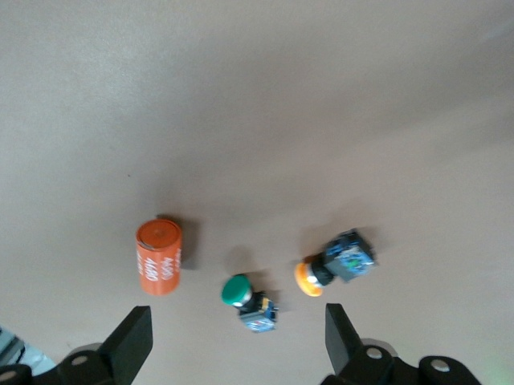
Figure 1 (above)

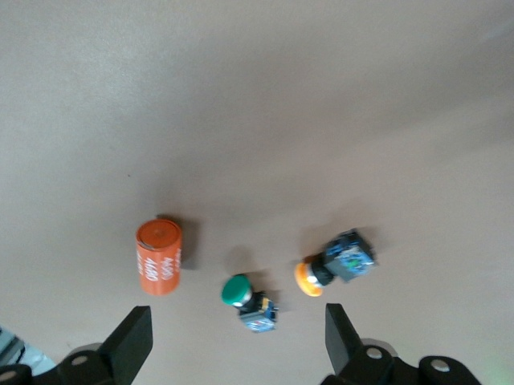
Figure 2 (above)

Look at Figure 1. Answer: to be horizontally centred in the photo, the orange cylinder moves right.
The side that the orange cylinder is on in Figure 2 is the left.
